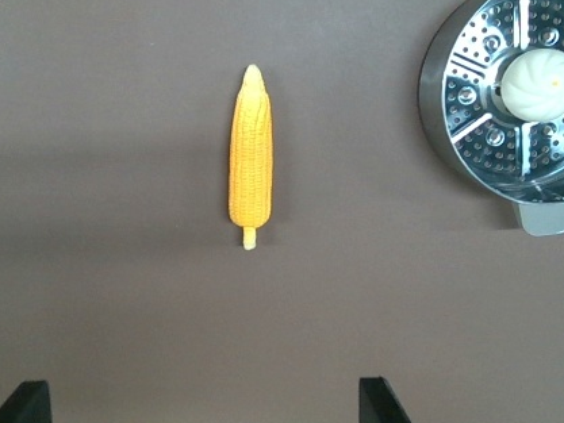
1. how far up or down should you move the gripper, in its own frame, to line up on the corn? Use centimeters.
up 6.5 centimetres
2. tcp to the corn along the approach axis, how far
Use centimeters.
41.4 centimetres
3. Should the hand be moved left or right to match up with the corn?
right
